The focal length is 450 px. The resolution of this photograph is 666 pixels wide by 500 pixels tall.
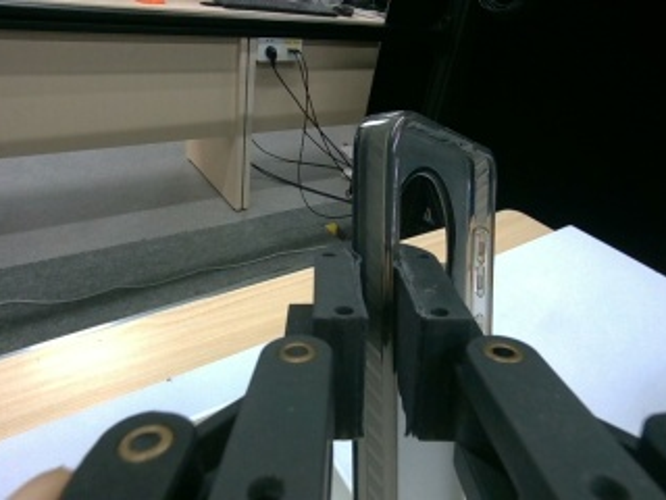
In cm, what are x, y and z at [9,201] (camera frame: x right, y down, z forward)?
(-125.8, -19.0, 174.9)

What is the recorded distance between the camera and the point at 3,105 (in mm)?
1276

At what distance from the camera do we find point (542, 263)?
0.57 metres

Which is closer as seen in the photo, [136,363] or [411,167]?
[411,167]

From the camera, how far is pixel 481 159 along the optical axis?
15.3cm

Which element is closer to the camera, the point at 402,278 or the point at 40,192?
the point at 402,278

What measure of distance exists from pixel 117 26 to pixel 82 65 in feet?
1.21

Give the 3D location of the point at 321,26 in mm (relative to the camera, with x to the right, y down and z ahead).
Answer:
(-31, -623, 1255)

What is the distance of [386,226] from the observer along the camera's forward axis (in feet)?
0.34

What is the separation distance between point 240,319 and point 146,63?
1245 mm

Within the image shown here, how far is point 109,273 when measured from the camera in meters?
1.47

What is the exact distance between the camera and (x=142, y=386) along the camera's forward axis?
370mm

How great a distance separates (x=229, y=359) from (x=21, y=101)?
4.346 ft

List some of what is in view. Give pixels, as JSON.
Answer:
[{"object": "case", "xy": [444, 209]}]

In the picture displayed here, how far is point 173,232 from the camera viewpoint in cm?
170.3

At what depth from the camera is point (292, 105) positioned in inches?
67.43

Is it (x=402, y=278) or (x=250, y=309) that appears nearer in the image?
(x=402, y=278)

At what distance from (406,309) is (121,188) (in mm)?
2081
